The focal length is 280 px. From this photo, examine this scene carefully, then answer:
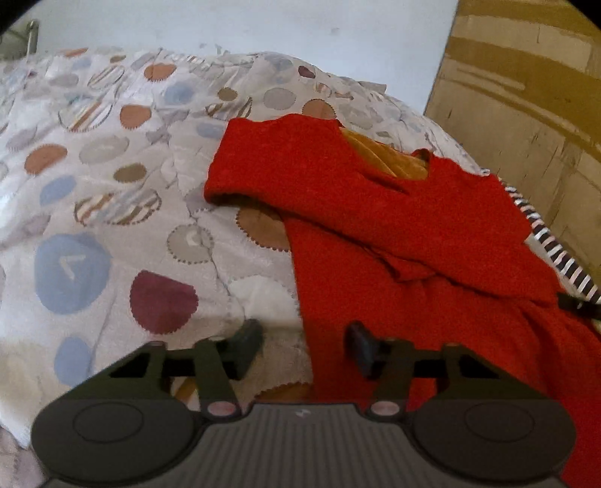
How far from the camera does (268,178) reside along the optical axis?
0.759 ft

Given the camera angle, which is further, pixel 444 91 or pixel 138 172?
pixel 444 91

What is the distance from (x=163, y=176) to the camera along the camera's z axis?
250 mm

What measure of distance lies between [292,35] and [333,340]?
138.8 centimetres

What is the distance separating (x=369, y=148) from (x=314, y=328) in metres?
0.291

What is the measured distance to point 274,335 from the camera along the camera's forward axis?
15.3cm

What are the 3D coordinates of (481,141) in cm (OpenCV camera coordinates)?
(76.0, -51.0, 93.5)

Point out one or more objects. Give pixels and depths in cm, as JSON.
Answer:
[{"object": "red knit garment", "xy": [394, 210], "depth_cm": 24.0}, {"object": "quilt", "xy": [112, 188], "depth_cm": 21.5}]

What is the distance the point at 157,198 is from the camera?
22.1cm

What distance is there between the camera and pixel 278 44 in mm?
1016

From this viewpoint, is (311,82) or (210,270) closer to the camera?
(210,270)

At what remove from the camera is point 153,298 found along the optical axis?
5.80 inches

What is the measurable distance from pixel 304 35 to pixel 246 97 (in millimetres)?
985

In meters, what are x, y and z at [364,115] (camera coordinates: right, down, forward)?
(0.115, -0.277, 0.474)

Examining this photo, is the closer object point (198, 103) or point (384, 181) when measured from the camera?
point (384, 181)

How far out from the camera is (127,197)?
0.211m

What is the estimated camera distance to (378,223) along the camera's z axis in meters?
0.212

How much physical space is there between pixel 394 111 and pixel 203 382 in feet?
2.167
